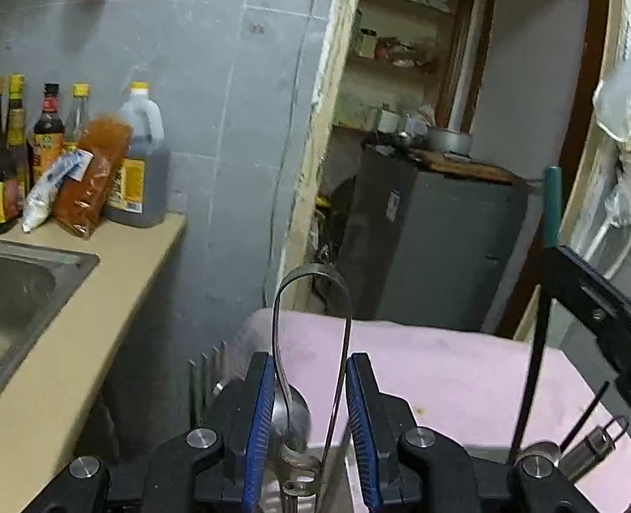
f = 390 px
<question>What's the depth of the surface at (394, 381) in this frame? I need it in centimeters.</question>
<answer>about 40.4 cm</answer>
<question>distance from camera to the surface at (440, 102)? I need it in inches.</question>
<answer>about 72.8 in</answer>
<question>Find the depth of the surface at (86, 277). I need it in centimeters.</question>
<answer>about 45.6 cm</answer>
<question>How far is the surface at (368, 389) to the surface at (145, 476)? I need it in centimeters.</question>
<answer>about 6.2 cm</answer>
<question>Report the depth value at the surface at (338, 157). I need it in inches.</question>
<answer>about 79.7 in</answer>
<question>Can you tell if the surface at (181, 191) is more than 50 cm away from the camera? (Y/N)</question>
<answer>Y</answer>
